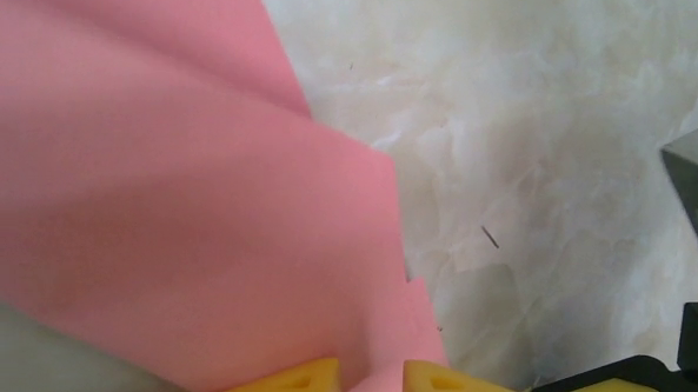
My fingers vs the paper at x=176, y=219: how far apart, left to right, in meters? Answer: 0.032 m to the left
